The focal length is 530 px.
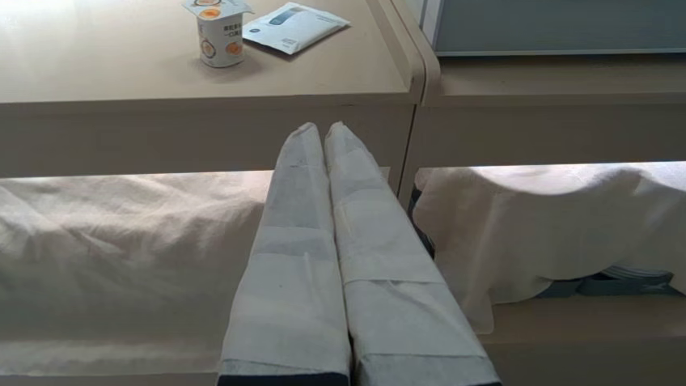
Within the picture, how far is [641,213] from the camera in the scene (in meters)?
0.895

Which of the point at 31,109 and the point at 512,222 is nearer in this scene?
the point at 31,109

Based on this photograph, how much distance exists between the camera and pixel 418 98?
555 millimetres

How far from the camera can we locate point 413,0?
0.646 meters

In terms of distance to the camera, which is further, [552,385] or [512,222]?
[552,385]

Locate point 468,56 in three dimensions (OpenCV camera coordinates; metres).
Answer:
(0.140, -0.156, 0.614)

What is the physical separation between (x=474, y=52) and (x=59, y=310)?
73.9 cm

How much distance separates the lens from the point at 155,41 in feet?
1.962

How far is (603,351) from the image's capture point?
0.992m

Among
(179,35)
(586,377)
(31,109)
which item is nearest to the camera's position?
(31,109)

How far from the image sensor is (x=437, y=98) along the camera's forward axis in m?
0.556

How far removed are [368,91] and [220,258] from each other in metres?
0.408

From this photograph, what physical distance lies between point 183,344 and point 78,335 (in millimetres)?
176

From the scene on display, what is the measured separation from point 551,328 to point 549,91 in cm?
53.5

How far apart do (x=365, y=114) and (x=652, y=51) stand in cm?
33.4

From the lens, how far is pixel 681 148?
2.168 feet

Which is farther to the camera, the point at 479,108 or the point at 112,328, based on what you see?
the point at 112,328

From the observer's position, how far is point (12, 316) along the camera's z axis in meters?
0.816

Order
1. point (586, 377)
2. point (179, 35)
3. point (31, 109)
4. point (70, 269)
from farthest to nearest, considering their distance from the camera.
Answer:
1. point (586, 377)
2. point (70, 269)
3. point (179, 35)
4. point (31, 109)

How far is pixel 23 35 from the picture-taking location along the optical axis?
58.9cm

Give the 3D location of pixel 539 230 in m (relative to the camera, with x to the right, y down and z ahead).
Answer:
(0.308, 0.058, 0.886)

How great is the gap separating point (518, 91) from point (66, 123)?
1.541 ft

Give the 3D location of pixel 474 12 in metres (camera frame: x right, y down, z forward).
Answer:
(0.133, -0.187, 0.556)
